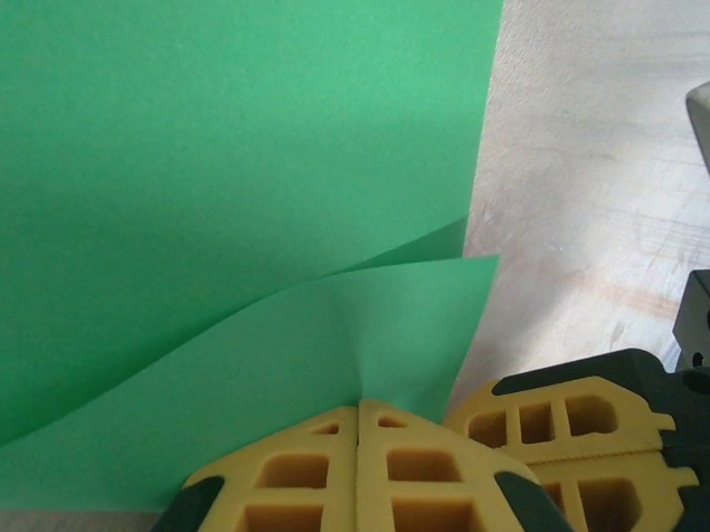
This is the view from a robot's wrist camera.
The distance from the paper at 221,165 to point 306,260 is 2.1cm.
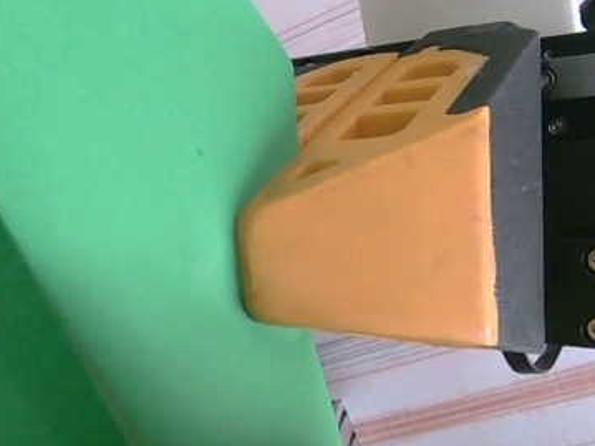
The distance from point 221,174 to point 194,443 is 3.3cm.
